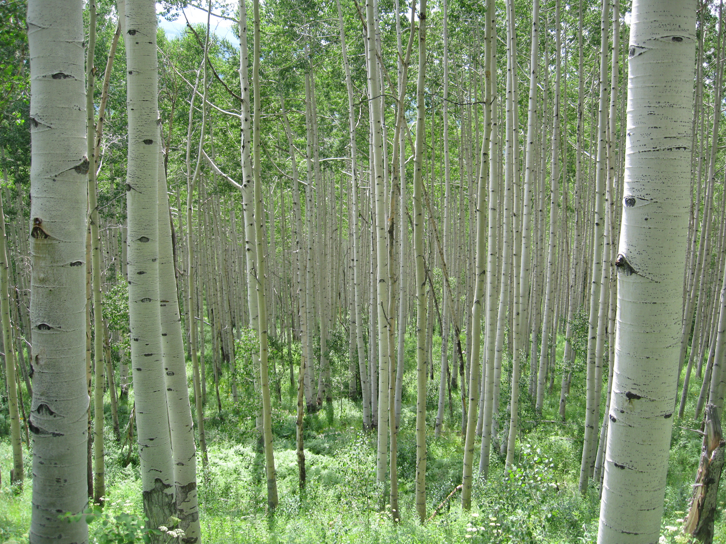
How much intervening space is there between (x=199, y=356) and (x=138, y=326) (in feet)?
49.1

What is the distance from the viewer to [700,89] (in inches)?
294

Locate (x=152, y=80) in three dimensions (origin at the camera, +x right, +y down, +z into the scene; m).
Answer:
(-1.08, -0.99, 2.27)

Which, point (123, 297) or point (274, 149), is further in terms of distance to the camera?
point (274, 149)

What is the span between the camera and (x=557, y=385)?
12492 millimetres

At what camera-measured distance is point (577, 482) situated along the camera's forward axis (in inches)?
274

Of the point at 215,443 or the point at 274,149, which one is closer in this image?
the point at 215,443

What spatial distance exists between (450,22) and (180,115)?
6359 mm

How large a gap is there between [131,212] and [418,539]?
3643 mm

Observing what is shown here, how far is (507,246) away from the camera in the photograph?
5.32 m

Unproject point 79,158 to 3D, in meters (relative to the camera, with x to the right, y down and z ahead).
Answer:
(-0.98, -0.39, 1.52)

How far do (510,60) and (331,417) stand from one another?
8.84 meters

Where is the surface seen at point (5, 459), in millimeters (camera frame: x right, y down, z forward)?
(-5761, 3022, 7102)

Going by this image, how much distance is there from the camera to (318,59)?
29.2ft

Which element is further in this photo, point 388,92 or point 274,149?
point 274,149

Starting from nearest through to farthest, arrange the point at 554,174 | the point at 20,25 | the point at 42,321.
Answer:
the point at 42,321
the point at 20,25
the point at 554,174

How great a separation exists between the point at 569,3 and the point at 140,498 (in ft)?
39.1

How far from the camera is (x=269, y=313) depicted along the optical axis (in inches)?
709

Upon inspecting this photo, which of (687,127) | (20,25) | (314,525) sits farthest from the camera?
(314,525)

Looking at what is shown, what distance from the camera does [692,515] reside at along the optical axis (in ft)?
13.6

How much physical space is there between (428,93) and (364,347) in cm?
777

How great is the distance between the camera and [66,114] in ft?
4.90

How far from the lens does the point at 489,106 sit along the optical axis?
138 inches
